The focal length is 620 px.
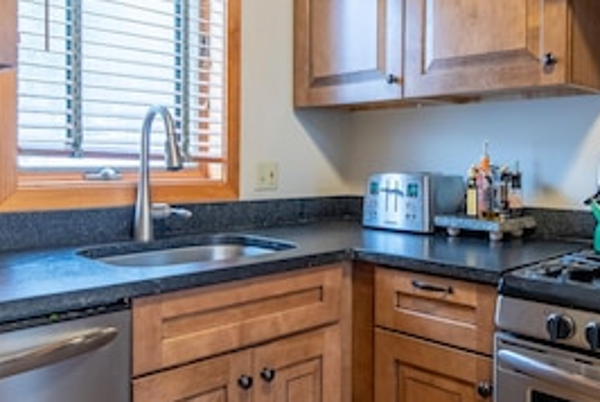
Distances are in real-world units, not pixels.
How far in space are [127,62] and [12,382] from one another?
1125 millimetres

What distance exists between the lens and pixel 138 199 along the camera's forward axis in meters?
1.89

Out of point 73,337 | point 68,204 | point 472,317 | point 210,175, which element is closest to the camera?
point 73,337

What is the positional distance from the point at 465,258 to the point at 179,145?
2.95 feet

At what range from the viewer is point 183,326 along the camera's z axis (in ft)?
4.63

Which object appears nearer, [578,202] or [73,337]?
[73,337]

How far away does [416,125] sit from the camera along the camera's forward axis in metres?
2.35

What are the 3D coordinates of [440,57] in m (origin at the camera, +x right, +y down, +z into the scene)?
(0.44, -0.44, 1.86)

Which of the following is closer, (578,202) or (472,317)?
(472,317)

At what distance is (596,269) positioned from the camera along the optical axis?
1367mm

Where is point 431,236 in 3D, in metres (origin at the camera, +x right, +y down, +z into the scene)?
(0.44, 0.11, 2.00)

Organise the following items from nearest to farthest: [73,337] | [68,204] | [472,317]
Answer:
[73,337]
[472,317]
[68,204]

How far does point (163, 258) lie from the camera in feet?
6.49

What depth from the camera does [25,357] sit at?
1.15 metres

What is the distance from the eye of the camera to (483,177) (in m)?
1.98

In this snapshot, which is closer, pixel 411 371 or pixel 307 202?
pixel 411 371

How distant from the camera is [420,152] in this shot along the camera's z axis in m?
2.33

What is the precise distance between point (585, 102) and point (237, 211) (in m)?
1.20

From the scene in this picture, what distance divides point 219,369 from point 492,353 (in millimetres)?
634

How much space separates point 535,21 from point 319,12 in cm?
86

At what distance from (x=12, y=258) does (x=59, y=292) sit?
1.46 feet

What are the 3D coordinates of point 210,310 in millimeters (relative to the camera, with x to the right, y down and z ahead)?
(-198, 246, 1451)

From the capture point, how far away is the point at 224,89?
2193 millimetres
